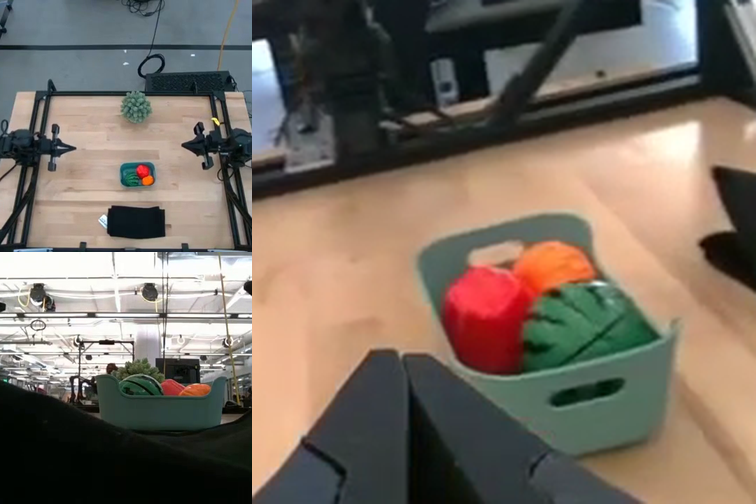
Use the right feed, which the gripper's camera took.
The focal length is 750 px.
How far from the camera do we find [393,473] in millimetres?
70

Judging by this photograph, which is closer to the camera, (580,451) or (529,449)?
(529,449)

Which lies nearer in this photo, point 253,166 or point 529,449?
point 529,449

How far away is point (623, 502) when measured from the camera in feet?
0.223

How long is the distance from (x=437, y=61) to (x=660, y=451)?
0.905 m

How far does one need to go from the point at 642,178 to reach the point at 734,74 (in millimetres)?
213

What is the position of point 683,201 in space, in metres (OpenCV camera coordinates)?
(0.130, -0.038, 0.604)

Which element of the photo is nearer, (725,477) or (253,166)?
(725,477)

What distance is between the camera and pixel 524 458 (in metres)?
0.075

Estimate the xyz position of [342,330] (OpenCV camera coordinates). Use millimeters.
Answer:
(-109, 53, 493)

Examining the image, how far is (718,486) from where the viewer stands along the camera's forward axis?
1.129ft

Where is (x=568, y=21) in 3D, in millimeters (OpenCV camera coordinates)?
(59, -227, 769)

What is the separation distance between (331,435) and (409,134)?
2.394 feet

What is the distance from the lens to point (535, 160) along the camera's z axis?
73.2 centimetres

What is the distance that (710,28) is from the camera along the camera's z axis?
2.617 ft

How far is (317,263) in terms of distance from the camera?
1.935 ft

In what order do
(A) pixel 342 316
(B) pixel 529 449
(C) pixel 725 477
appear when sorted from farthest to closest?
(A) pixel 342 316
(C) pixel 725 477
(B) pixel 529 449

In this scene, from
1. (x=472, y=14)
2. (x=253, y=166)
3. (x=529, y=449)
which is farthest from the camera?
(x=472, y=14)

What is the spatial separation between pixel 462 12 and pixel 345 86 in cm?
48.7

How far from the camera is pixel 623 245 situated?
0.555 m

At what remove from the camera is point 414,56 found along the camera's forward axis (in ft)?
3.577

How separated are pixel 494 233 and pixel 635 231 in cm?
13.6

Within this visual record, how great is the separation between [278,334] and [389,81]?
12.66 inches
